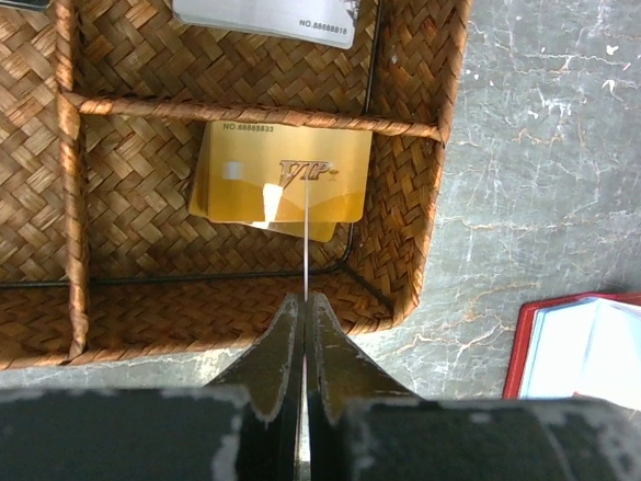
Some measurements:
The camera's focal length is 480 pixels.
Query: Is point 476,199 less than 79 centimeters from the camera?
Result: yep
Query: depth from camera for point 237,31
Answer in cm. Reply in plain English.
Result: The estimated depth of point 237,31 from the camera is 23.4 centimeters.
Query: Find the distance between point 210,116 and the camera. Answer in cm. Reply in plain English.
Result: The camera is separated from point 210,116 by 16.8 centimeters.
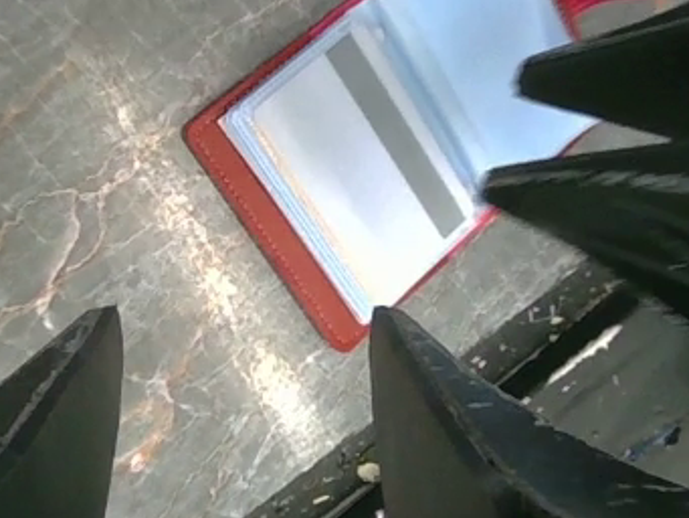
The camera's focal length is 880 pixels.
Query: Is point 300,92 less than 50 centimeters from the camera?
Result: yep
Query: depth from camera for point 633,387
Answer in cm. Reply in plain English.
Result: The estimated depth of point 633,387 from the camera is 40.9 centimeters.
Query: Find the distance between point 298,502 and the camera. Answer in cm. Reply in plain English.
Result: The camera is separated from point 298,502 by 33.9 centimeters.
